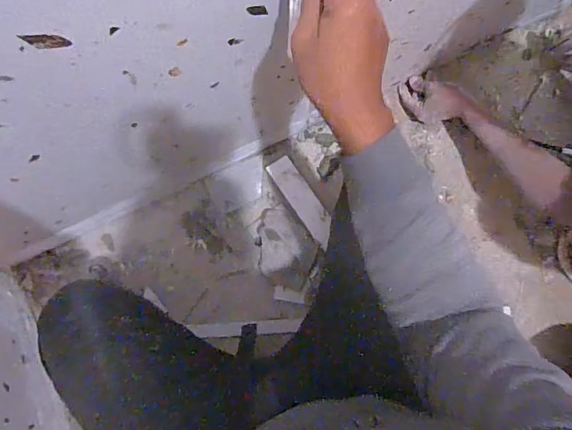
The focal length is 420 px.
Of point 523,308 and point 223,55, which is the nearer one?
point 223,55

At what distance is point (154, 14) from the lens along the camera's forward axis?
341 millimetres

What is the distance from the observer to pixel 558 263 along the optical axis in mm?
775

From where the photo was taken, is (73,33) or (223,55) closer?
(73,33)

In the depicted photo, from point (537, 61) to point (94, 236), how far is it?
92.4 centimetres

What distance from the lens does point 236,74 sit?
0.483m

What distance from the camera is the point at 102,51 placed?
35.3cm

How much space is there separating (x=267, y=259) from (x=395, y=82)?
41.9 centimetres

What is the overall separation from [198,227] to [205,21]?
47.1cm

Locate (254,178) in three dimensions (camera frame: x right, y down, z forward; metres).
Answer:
(-0.060, -0.069, 0.803)

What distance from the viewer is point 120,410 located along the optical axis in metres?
0.557

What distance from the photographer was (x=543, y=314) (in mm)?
784

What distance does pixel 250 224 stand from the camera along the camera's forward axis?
798 millimetres

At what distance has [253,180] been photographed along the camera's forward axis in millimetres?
804

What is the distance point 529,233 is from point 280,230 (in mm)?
462

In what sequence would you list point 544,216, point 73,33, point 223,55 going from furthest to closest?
point 544,216, point 223,55, point 73,33

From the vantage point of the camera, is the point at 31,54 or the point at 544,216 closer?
the point at 31,54

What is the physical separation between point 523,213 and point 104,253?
2.554ft

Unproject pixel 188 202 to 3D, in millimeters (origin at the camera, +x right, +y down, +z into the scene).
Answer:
(-182, -24, 800)

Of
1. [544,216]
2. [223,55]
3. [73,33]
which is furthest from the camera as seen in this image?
[544,216]

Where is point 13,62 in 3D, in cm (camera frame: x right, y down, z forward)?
(-20.3, -11.4, 32.3)

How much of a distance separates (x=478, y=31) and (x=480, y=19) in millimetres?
55

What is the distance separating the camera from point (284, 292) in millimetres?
784
